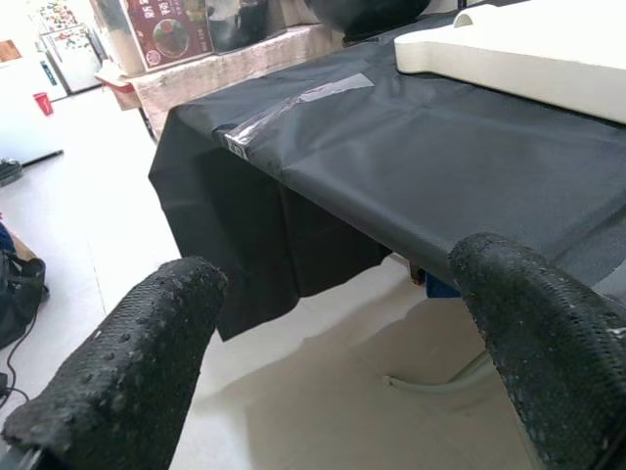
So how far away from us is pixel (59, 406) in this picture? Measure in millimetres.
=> 56
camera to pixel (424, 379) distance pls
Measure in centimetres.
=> 85.1
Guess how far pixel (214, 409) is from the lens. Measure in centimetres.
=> 89.6
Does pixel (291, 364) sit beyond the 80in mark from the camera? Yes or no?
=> no
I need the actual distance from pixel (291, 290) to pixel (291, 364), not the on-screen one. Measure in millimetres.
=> 218
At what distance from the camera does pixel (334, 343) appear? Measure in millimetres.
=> 976
